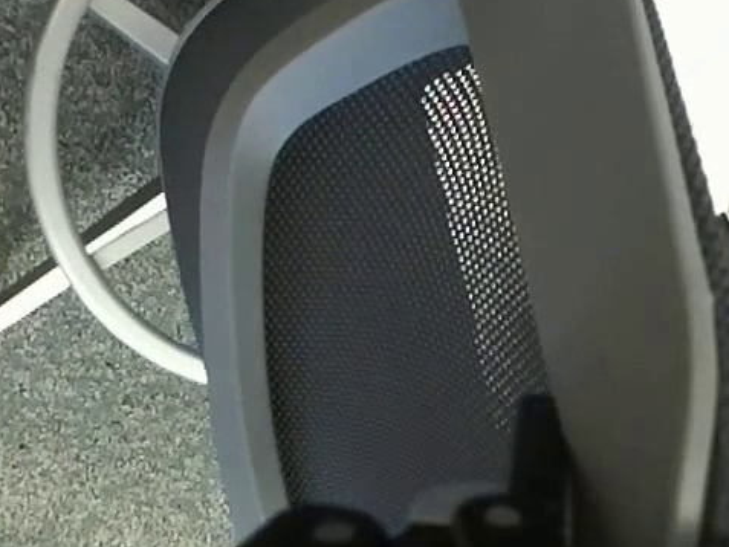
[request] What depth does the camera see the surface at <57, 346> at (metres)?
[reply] Somewhere near 1.306 metres.
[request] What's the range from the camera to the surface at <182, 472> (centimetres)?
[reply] The surface at <182, 472> sits about 141.6 centimetres away.
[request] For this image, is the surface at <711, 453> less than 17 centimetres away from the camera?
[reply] Yes
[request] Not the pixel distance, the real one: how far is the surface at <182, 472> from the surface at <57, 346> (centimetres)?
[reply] Best guess: 23.6 centimetres.
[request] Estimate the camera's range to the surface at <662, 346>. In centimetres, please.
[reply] Around 14.5 centimetres.
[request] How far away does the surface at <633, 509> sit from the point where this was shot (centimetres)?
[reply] That's 13.9 centimetres.
